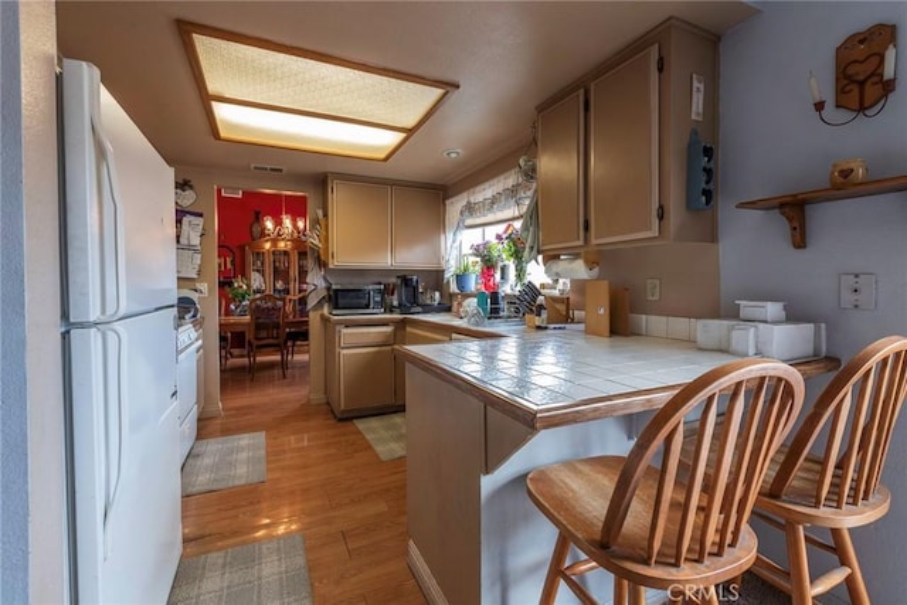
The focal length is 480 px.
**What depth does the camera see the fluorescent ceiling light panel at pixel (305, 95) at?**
88.8 in.

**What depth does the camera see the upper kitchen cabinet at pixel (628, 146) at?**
71.4 in.

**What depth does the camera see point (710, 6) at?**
63.3 in.

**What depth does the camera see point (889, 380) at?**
44.7 in.

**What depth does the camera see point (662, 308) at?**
79.2 in.

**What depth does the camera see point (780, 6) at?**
63.3 in.

